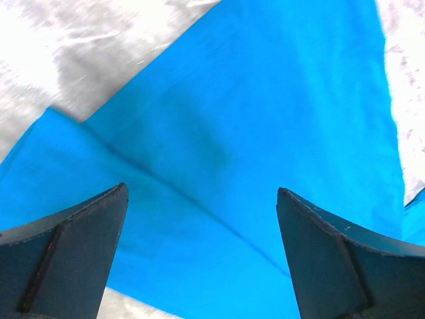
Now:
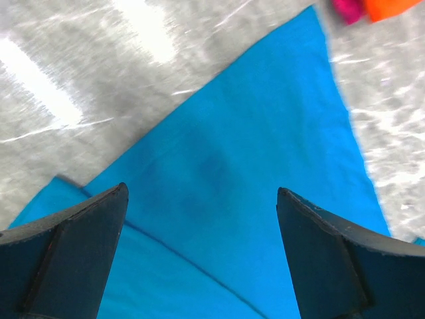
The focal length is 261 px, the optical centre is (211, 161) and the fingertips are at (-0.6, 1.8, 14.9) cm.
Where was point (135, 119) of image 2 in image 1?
[144, 36]
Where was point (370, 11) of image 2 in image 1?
out of view
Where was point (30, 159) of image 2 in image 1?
[16, 84]
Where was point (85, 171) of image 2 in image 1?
[85, 101]
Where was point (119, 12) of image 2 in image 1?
out of view
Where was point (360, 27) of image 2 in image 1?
out of view
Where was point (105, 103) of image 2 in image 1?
[107, 11]
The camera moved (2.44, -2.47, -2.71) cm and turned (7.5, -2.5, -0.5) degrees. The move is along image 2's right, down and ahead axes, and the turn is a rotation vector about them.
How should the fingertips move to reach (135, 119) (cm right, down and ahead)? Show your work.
Match in image 1: (144, 36)
Lens distortion: small
With the camera's turn undone = (144, 36) rotated by (-7.5, 2.5, 0.5) degrees = (160, 76)
Shift in y = 76 - 119 = -43 px
Pixels from centre = 76 - 161 = -85 px
Depth = (focal length × move down - pixels from centre × move ahead) / shift = (261 × (-2.47) - (-85) × (-2.71)) / (-43) = (-644.67 - 230.35) / (-43) = -875.02 / (-43) = 20.3 cm
Right of the camera = (x - centre x) × depth / focal length = (135 - 211) × 20.3 / 261 = -5.9 cm
Down from the camera = (y - centre y) × depth / focal length = (119 - 161) × 20.3 / 261 = -3.3 cm
Offset = (right, down, depth) - fingertips = (-5.9, -3.3, 20.3) - (-0.6, 1.8, 14.9) = (-5.3, -5.1, 5.4) cm
If I closed now, would that point be between the fingertips? no
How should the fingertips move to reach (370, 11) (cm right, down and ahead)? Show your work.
Match in image 1: out of view, so can't triangulate
Depth by eye ≈ 18.5 cm
Right of the camera ≈ 11.4 cm
Down from the camera ≈ -10.8 cm
Offset = (right, down, depth) - fingertips = (11.4, -10.8, 18.5) - (-0.6, 1.8, 14.9) = (12.0, -12.6, 3.6) cm
If I closed now, would that point be between the fingertips? no
